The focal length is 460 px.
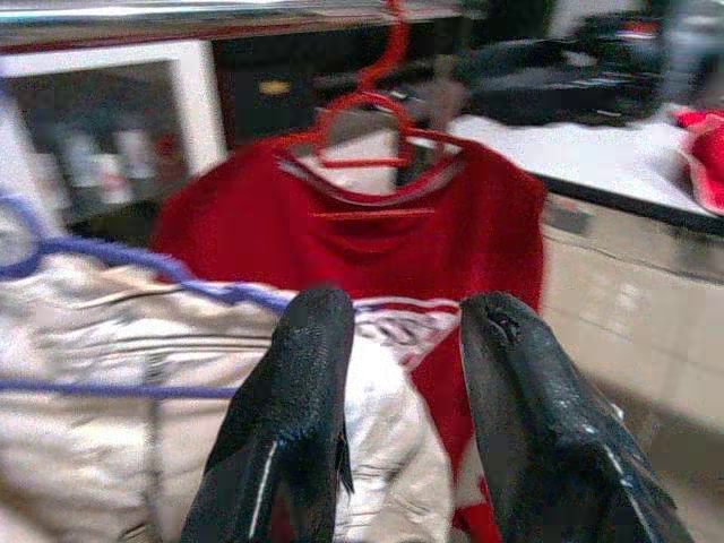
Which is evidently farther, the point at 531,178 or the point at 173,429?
the point at 531,178

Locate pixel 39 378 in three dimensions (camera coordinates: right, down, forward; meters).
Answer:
(-0.165, 0.054, 0.232)

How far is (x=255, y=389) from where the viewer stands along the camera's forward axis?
6.8cm

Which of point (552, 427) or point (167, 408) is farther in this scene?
point (167, 408)

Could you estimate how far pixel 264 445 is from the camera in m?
0.060

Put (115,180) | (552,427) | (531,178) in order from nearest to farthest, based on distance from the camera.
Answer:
1. (552,427)
2. (531,178)
3. (115,180)

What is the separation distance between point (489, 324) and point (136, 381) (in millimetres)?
219

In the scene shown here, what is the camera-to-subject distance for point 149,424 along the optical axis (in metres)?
0.264

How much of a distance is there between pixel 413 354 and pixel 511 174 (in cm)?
21.4

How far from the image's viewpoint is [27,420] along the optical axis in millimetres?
243

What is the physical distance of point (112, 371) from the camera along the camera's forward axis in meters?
0.237

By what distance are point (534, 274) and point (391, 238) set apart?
0.491 feet

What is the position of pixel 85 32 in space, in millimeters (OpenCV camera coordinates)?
(-111, -95, 182)

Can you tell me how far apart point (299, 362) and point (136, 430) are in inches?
9.50

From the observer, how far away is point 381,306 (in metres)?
0.485

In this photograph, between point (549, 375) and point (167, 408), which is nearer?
point (549, 375)

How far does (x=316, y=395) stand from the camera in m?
0.066

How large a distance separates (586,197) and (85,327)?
0.645m

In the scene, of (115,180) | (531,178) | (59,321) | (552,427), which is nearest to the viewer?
(552,427)

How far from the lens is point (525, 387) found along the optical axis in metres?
0.067

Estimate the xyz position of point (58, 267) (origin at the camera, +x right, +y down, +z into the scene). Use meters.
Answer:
(-0.148, -0.002, 0.221)

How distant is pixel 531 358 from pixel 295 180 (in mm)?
356

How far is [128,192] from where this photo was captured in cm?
88.7
